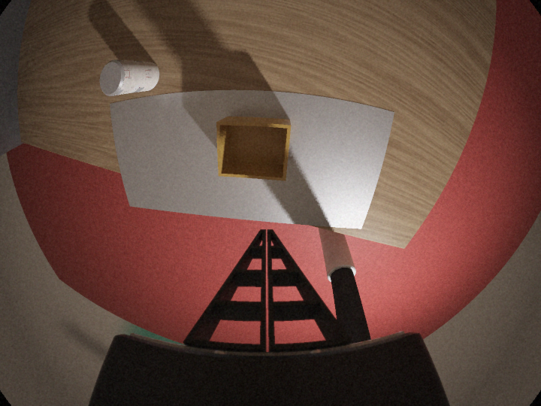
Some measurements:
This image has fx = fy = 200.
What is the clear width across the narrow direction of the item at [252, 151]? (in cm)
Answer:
8.9
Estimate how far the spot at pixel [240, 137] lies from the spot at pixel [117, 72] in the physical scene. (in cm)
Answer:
27.0
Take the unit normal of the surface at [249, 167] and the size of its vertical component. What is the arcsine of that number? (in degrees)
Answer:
0
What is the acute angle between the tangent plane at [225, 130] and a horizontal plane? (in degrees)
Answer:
89
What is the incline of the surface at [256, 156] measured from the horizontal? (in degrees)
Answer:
0
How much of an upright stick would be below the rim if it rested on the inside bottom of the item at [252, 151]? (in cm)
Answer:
6.6
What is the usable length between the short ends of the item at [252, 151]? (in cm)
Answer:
11.2
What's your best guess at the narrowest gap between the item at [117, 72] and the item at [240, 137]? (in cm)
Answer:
17.8
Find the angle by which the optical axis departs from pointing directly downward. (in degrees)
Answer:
31
